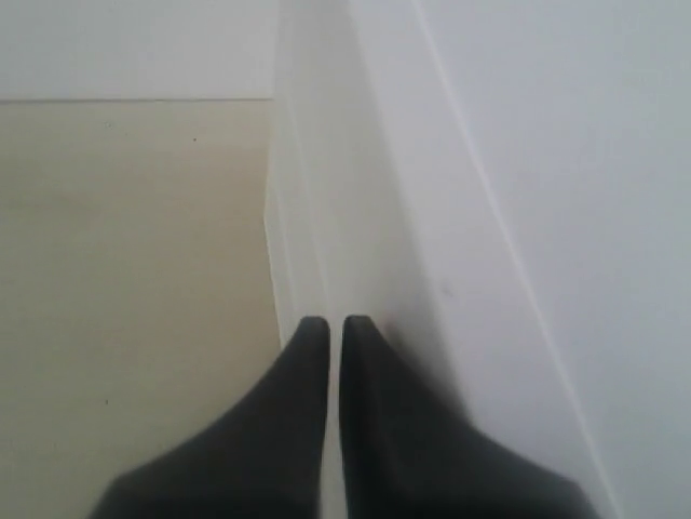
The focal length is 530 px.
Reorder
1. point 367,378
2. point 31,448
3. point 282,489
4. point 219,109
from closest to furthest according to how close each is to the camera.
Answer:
point 282,489 < point 367,378 < point 31,448 < point 219,109

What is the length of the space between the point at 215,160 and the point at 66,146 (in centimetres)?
10.7

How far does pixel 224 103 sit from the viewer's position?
436mm

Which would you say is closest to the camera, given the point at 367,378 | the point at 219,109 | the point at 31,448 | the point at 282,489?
the point at 282,489

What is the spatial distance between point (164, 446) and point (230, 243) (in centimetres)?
13.4

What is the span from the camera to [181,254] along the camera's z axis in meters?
0.360

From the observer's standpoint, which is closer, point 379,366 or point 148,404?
point 379,366

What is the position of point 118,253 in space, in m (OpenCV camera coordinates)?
(-0.149, 0.012, 0.354)

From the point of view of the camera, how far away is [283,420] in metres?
0.074

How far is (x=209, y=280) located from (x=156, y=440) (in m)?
0.102

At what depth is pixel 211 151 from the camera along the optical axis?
1.341ft

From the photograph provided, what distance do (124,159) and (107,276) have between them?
0.097m

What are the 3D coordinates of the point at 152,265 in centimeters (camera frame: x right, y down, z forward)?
(-12.6, 2.0, 35.2)

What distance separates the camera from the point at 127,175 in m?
0.388

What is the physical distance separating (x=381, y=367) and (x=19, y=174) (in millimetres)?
374

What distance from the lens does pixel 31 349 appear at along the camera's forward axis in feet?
1.026

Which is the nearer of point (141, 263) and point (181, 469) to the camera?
point (181, 469)

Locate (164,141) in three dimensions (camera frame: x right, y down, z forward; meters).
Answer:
(-0.137, -0.072, 0.409)

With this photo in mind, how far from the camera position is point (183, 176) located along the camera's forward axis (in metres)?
0.394

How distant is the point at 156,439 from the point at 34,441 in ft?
0.205

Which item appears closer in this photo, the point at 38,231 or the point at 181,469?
the point at 181,469

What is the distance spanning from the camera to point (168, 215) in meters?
0.375

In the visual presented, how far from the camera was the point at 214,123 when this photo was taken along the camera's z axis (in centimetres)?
42.4
